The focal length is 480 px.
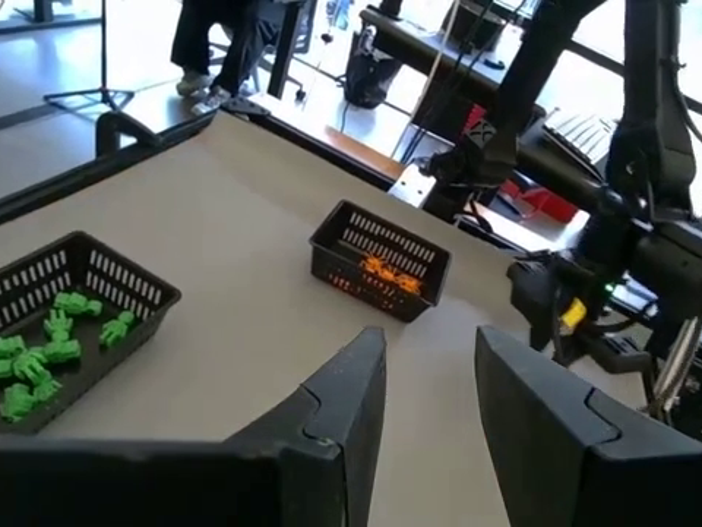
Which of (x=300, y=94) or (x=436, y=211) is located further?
(x=300, y=94)

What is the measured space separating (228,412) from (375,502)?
139 millimetres

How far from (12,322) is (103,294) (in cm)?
6.3

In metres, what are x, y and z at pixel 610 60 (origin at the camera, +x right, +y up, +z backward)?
(1.471, 1.148, -2.611)

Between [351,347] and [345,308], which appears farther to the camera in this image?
[345,308]

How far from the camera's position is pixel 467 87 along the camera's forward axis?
3.146ft

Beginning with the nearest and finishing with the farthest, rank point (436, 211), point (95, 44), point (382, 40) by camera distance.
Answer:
point (436, 211)
point (382, 40)
point (95, 44)

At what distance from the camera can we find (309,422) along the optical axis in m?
0.064

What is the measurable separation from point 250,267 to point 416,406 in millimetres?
226

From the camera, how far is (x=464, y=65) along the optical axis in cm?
94.3

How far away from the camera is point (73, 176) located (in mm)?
512

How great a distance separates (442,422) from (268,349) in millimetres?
180

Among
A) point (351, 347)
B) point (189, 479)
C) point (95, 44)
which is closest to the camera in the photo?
point (189, 479)

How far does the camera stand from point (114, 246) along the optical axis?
1.553ft

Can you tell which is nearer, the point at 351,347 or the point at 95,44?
the point at 351,347

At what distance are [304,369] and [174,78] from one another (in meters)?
2.637

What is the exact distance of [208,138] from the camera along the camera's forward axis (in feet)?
2.216

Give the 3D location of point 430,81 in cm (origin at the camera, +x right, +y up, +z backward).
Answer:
(16.9, 38.5, -99.7)

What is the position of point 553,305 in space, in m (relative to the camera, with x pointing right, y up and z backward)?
(0.201, -0.041, -0.459)

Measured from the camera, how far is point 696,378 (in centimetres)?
63.2

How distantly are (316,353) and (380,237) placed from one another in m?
0.178

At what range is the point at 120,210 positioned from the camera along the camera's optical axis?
0.515 metres

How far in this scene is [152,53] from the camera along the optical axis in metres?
2.757
